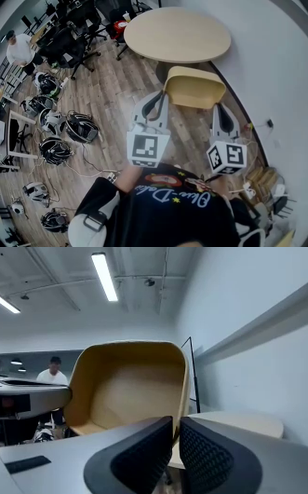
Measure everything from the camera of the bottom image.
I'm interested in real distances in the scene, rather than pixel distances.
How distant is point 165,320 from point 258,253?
3.37m

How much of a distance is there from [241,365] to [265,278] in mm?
862

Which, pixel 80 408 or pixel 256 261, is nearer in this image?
pixel 80 408

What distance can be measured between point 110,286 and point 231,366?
90.70 inches

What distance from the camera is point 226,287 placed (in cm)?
107.7

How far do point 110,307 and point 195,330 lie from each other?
2799 millimetres

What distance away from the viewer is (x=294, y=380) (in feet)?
2.12

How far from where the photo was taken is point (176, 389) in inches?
6.26

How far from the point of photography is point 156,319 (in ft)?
12.63

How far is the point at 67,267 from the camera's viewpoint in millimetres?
2153

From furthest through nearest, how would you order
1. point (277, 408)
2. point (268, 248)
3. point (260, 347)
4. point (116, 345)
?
point (260, 347) > point (277, 408) > point (268, 248) > point (116, 345)

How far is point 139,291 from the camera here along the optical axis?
297.7 centimetres

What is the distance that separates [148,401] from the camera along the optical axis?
0.558ft

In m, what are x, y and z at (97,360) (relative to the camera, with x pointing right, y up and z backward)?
(-0.081, 0.013, -0.199)

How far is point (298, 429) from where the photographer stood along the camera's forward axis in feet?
2.05

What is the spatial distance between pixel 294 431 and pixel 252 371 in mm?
619

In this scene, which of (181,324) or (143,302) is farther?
(143,302)

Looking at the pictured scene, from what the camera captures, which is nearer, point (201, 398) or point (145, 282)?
point (145, 282)

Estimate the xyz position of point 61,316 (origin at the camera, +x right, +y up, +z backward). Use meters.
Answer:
(-2.757, 1.436, -3.627)

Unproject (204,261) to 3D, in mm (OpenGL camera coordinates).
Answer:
(628, 1446, -1434)

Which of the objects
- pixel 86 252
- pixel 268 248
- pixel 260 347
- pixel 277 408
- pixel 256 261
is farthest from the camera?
pixel 86 252

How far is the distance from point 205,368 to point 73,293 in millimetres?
3461

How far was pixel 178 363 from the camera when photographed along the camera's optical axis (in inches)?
6.34
